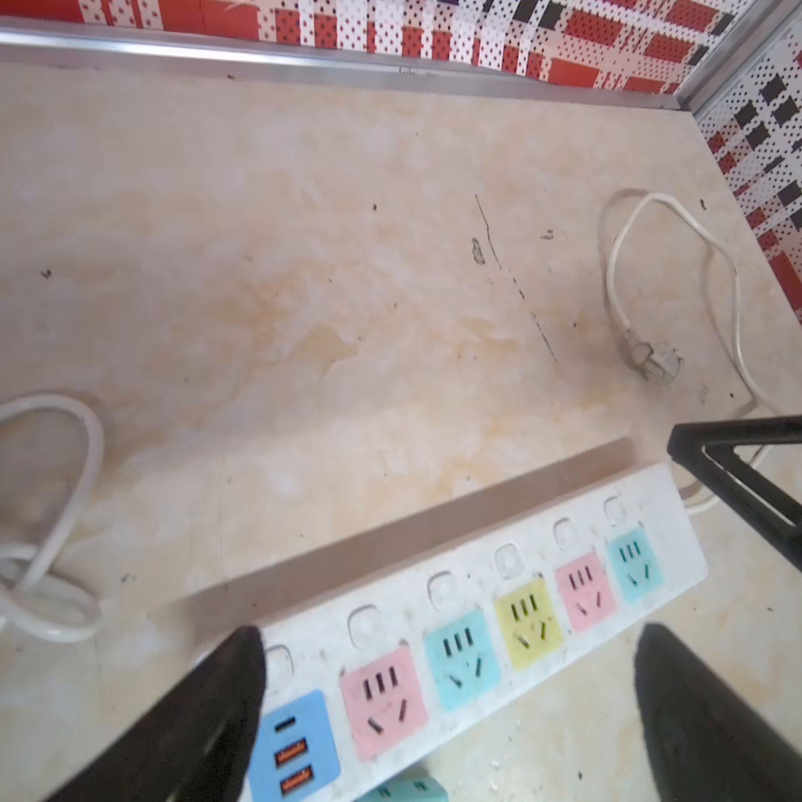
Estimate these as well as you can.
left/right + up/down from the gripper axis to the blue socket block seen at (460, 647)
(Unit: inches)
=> Shift 0.3 in to the right and 4.6 in down.
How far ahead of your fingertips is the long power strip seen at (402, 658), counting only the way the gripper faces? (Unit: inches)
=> Roughly 3.0 in.
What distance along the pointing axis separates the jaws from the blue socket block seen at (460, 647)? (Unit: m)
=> Something like 0.085 m.
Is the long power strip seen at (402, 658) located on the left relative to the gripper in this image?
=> Yes
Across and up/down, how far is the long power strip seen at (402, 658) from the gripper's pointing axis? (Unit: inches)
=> The sideways and vertical offset from the gripper's axis to the long power strip seen at (402, 658) is 0.8 in to the left and 4.4 in down.
